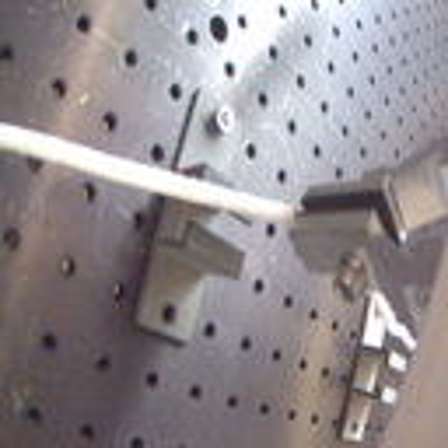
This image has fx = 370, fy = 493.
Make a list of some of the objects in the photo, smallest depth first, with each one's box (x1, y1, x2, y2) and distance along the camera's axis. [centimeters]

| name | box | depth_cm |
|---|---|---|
| gray plastic bracket | [136, 91, 245, 343] | 14.3 |
| metal screw | [214, 105, 234, 133] | 17.8 |

